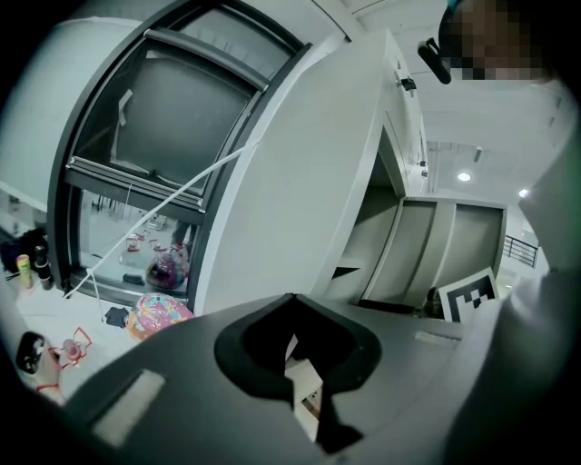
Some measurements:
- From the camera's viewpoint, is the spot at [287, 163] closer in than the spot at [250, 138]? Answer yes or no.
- yes
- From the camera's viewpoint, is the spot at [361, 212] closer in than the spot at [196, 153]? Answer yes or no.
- yes
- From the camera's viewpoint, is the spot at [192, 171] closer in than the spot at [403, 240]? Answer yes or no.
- no
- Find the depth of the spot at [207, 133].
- about 64.0 centimeters
